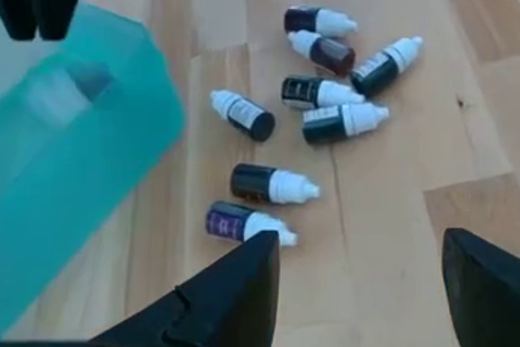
1. As pictured, is the small bottle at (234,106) to the left or the right of the gripper fingers?
Left.
2. Is it more than 20 inches in a straight line from the gripper's fingertips to the narrow white cap at (335,23)? (Y/N)
N.
3. Picture-wise, is the small bottle up or down from the narrow white cap at (335,23)?
Down.
4. Picture the gripper moving 3 inches forward the way it points: would its fingertips end up past the small bottle? (Y/N)
N.
